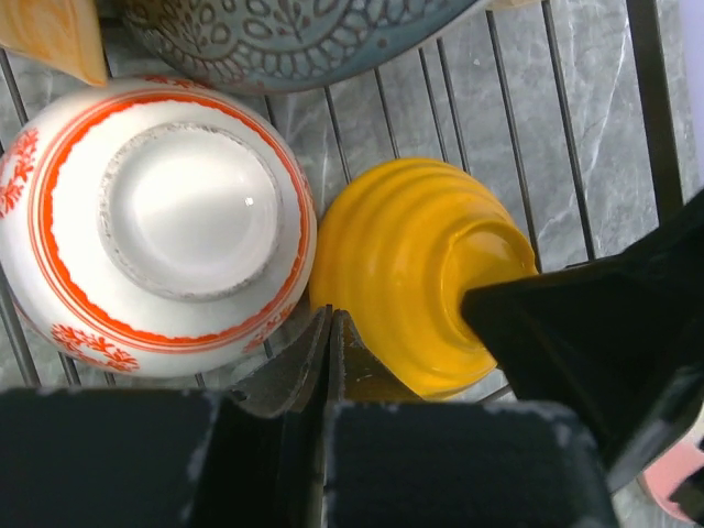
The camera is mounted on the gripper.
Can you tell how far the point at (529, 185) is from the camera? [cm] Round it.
~30 centimetres
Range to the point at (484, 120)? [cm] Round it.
~28 centimetres
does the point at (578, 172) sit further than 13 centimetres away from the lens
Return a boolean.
true
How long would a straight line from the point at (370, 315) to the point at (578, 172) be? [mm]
~236 millimetres
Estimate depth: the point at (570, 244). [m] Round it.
~0.32 metres
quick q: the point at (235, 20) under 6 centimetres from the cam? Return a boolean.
false
